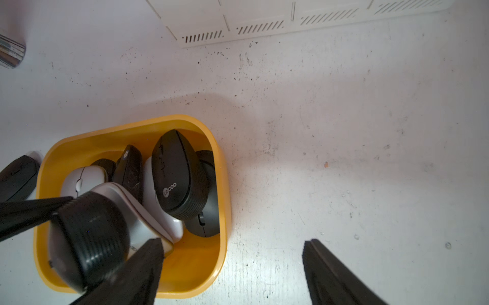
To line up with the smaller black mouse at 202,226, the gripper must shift left.
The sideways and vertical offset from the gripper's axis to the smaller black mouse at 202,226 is 4.2 centimeters to the left and 7.6 centimeters down.
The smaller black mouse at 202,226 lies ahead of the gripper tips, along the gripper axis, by 8.3 centimeters.
